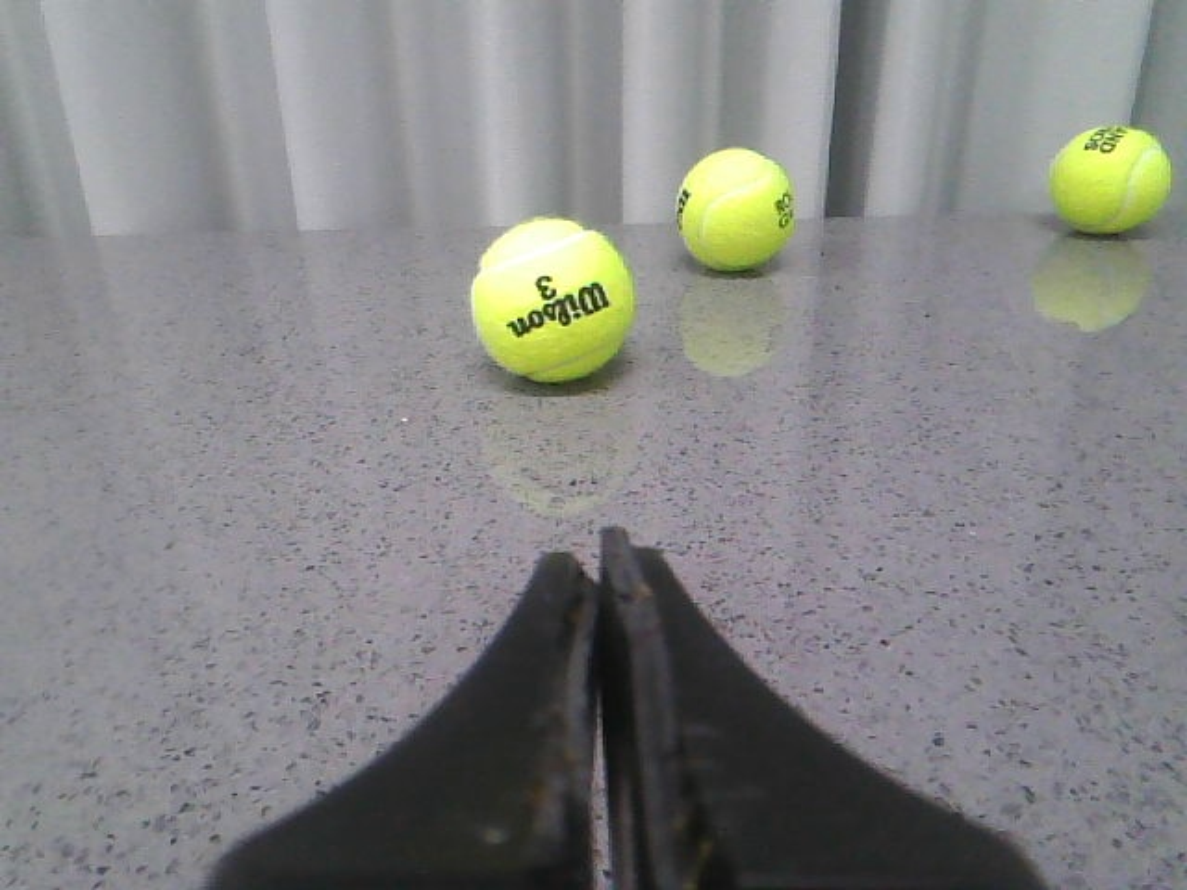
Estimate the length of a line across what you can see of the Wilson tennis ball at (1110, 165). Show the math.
Actual size ≈ 6.4 cm
Endpoints: (1110, 127), (1110, 232)
Apparent size = 232 - 127 = 105 px
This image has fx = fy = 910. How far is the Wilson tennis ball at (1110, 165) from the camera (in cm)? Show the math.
Depth = focal length · actual size / apparent size = 910 · 6.4 / 105 = 55.5 cm
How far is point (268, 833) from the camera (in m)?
0.061
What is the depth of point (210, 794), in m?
0.198
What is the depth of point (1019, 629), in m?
0.238
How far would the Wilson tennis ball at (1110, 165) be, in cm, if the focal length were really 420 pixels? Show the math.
Depth = focal length · actual size / apparent size = 420 · 6.4 / 105 = 25.6 cm
